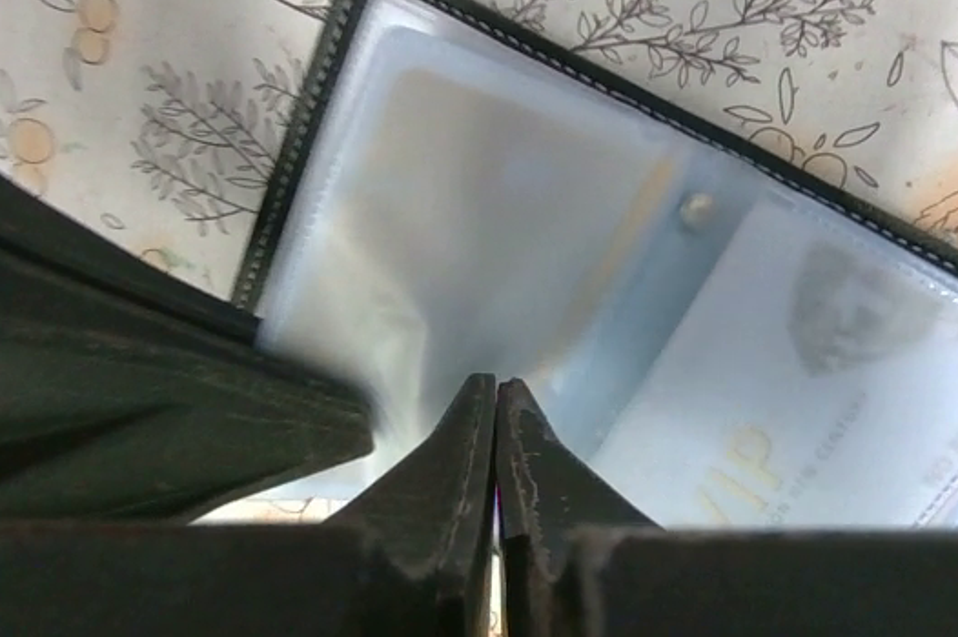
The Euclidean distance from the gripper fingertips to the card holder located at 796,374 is 5.5 centimetres.
